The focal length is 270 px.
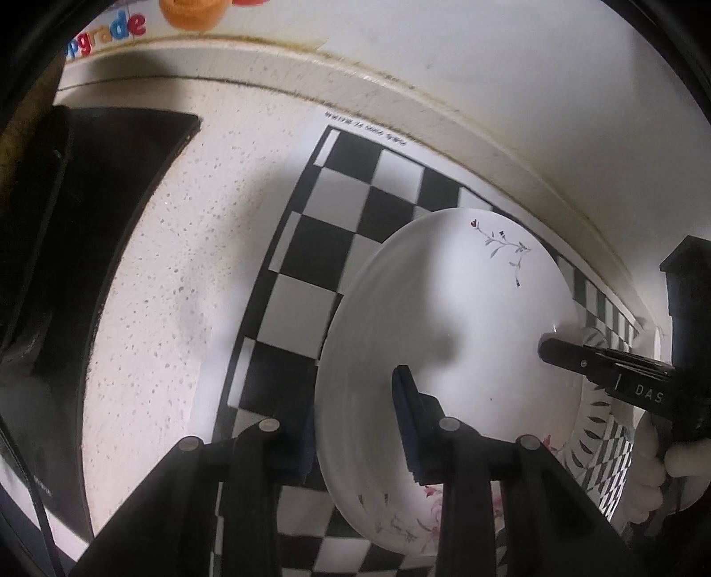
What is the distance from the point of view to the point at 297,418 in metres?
0.09

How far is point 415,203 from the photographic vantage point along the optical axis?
244mm

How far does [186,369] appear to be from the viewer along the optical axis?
6.61 inches

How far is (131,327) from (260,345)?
11.0 cm

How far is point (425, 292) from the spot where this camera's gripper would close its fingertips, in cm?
6.5

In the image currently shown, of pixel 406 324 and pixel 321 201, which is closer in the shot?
pixel 406 324

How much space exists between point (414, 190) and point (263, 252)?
15.5cm

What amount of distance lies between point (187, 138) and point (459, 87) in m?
0.27

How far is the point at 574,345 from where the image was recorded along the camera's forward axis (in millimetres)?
156

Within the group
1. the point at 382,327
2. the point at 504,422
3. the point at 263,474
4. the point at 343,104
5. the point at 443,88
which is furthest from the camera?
the point at 343,104

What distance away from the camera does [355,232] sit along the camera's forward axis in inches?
8.73

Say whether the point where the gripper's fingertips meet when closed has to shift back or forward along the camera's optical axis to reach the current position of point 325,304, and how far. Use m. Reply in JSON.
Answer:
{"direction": "forward", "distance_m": 0.075}

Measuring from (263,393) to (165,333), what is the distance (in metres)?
0.09

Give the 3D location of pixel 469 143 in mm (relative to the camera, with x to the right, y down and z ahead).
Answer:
(125, -174, 244)

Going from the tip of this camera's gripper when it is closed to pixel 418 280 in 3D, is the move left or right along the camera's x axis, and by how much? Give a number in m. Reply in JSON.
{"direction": "right", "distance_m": 0.037}

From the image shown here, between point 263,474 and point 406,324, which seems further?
point 406,324

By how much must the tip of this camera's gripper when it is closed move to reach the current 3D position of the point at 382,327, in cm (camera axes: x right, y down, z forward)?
(1.4, -2.1, 1.3)

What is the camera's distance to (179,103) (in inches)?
7.54

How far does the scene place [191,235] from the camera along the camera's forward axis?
18.4 centimetres

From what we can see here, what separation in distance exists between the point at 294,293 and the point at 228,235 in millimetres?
72

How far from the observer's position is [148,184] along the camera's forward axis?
0.572 ft

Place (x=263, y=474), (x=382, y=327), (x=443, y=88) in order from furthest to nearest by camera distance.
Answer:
(x=443, y=88)
(x=382, y=327)
(x=263, y=474)

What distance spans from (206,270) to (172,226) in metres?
0.05

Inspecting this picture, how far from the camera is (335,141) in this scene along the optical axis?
23.3 centimetres

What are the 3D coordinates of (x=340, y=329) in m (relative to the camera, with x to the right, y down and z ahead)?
(-0.007, 0.012, 0.120)

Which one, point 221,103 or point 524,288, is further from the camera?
point 221,103

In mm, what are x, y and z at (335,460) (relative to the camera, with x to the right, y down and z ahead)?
(-9, 70, 105)
